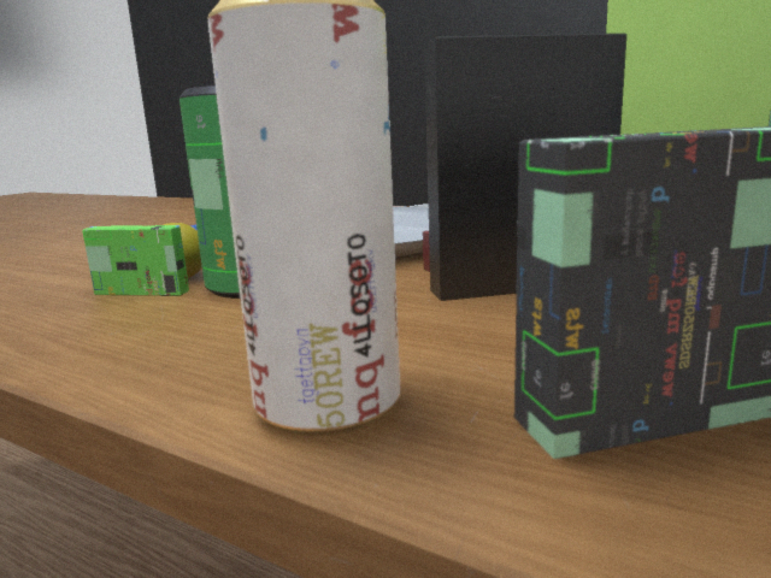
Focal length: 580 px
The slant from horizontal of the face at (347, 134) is 90 degrees.
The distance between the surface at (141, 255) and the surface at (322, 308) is 0.227 m.
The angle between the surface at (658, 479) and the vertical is 90 degrees.
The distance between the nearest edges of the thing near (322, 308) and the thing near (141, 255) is 0.160 m.
